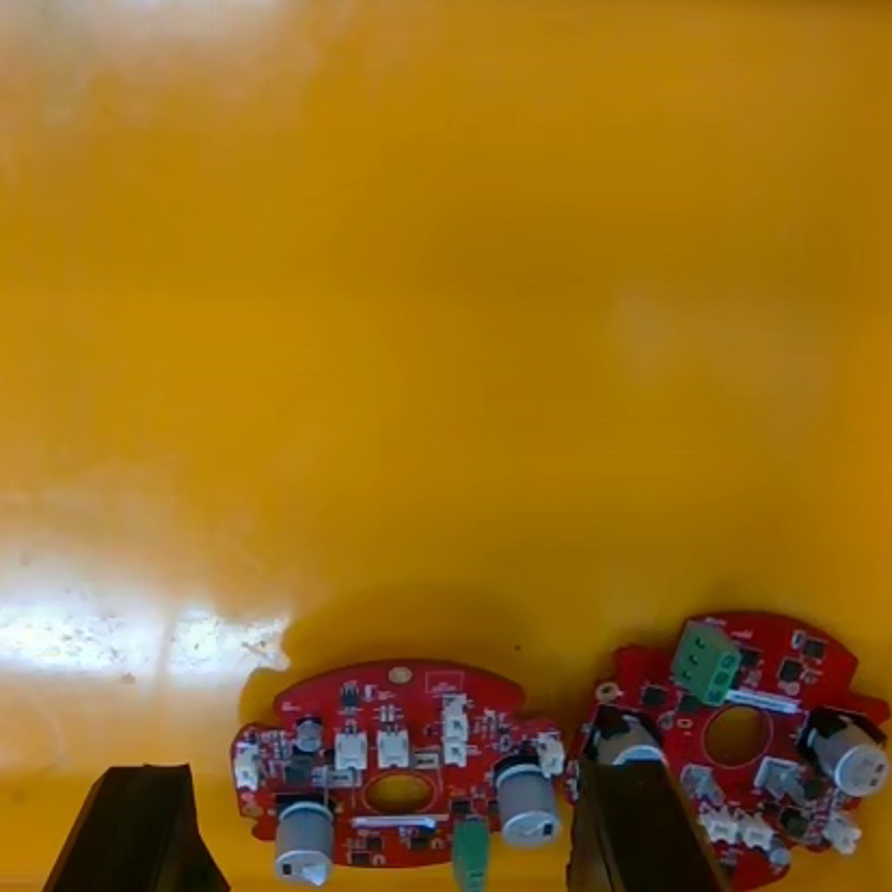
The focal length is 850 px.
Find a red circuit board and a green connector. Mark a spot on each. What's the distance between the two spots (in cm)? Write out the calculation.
Red circuit board: at (780, 672), depth ≈ 23.3 cm
Green connector: at (703, 661), depth ≈ 22.0 cm
Gap in the image plane ≈ 2.7 cm
Depth gap = 23.3 - 22.0 = 1.3 cm
Distance = √(gap in the image plane² + depth gap²) = √(2.7² + 1.3²) = 3.0 cm
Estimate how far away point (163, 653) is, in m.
0.227
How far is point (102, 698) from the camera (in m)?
0.231
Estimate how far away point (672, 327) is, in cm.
20.0
